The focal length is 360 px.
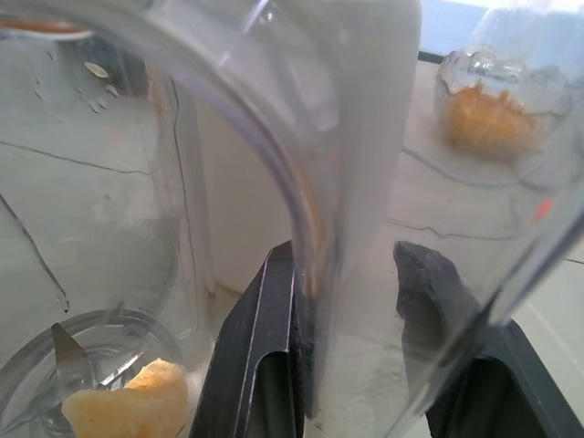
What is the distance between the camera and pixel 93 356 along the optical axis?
12.9cm

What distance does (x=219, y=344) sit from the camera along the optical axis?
2.42 inches

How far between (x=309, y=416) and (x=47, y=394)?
10.0 cm

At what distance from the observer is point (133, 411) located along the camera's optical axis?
105mm

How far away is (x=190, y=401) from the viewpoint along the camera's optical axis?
0.430 feet

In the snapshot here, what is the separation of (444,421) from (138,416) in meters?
0.085

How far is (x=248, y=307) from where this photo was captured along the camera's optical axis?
0.065m

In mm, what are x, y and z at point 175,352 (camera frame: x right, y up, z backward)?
(-45, -54, -140)

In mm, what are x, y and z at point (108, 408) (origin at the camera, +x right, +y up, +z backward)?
(-52, -55, -100)

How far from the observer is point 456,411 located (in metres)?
0.067

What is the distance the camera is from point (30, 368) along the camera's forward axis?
4.83 inches

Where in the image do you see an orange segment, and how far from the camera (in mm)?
[129, 405], 105 mm

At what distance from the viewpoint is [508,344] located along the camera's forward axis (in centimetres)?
6.5

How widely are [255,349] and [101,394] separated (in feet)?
0.233
